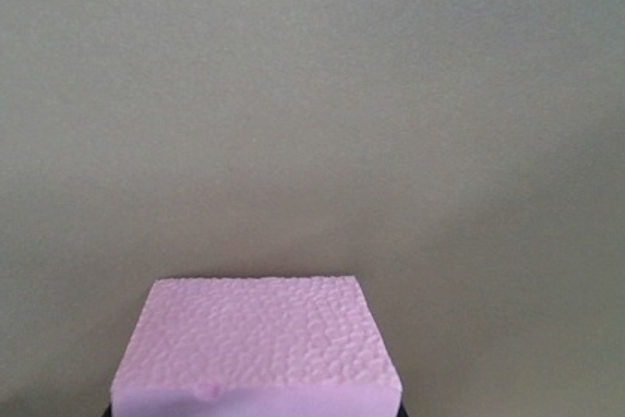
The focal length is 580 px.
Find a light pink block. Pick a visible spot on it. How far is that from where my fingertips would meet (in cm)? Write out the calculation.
Where the fingertips would meet: at (260, 395), depth ≈ 16.4 cm
Light pink block: at (257, 387), depth ≈ 11.6 cm
Ahead = object depth - fingertip depth = 11.6 - 16.4 = -4.8 cm
Right of the fingertips ≈ 0.2 cm
Down from the fingertips ≈ -1.9 cm
Total distance = sqrt(ahead^2 + right^2 + down^2) = sqrt((-4.8)^2 + 0.2^2 + (-1.9)^2) = 5.2 cm
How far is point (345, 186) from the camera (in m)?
0.166
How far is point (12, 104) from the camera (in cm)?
15.1
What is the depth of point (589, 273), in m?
0.181
